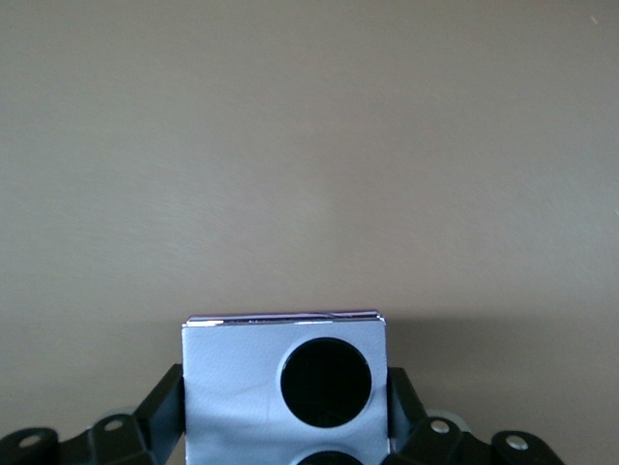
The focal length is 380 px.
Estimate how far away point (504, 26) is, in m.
0.238
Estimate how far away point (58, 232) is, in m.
0.205
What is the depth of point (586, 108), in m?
0.237
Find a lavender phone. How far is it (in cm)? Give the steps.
Location: (282, 387)
Edges: (185, 392), (385, 387)
Span in the image = √((385 - 185)² + (392 - 387)²) = 200 px
Physical span ≈ 7.1 cm
Depth = focal length × physical span / span in the image = 380 × 7.1 / 200 = 13.5 cm
